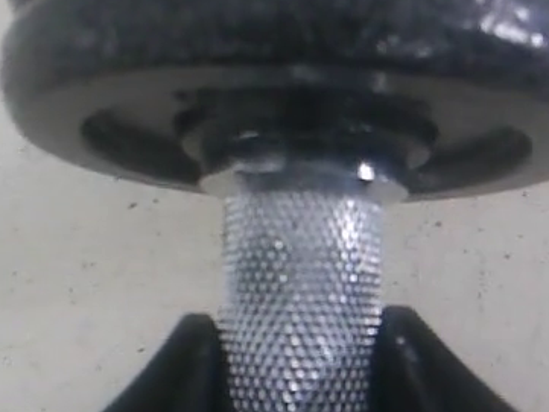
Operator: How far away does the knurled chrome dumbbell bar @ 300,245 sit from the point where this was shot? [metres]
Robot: 0.099 m
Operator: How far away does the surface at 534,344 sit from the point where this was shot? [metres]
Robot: 0.163 m
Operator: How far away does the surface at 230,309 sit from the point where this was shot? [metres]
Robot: 0.104 m
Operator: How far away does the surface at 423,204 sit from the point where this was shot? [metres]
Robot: 0.175 m
